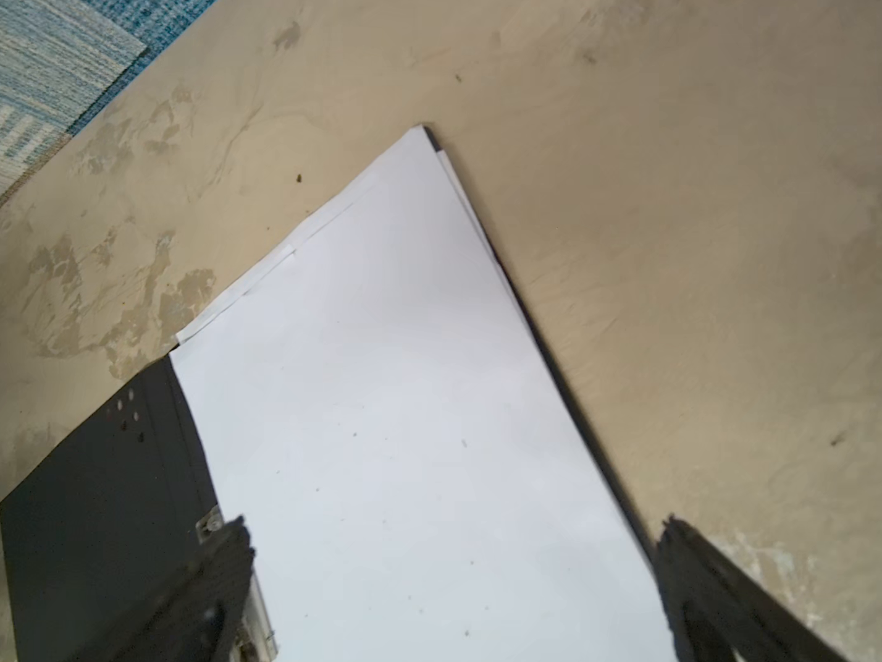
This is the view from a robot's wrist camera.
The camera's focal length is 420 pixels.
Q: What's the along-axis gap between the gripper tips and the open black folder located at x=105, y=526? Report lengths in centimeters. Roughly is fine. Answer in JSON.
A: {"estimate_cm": 14}
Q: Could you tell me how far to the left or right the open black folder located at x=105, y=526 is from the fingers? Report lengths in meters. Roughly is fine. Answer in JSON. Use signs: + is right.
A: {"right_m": -0.25}
